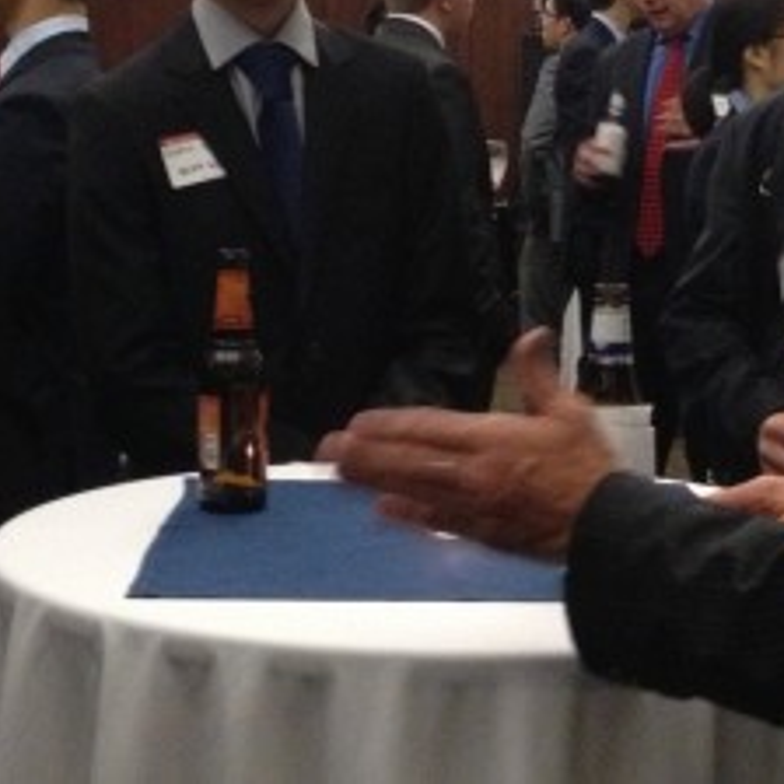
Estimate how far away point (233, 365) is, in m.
2.60
